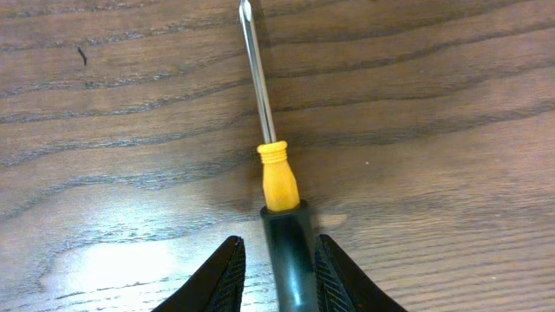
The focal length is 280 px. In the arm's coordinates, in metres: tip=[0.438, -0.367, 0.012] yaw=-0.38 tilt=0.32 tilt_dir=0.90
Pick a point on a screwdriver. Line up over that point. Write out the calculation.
Screwdriver: at (286, 215)
Where the gripper would land: (272, 248)
Gap right in the picture ≈ 0.005 m
Gap up in the picture ≈ 0.013 m
Picture right, in the arm's axes = (cos(yaw), sin(yaw)) = (cos(-0.38), sin(-0.38)) = (0.929, -0.371)
Picture up, in the arm's axes = (-sin(yaw), cos(yaw)) = (0.371, 0.929)
Move = gap right × picture right + gap up × picture up = 0.005 × (0.929, -0.371) + 0.013 × (0.371, 0.929) = (0.009, 0.010) m
New position = tip + move = (0.438, -0.367) + (0.009, 0.010) = (0.447, -0.357) m
Distance to move = √(0.009² + 0.010²) = 0.013 m
Already lined up (within 0.02 m)? 0.013 < 0.02, so yes
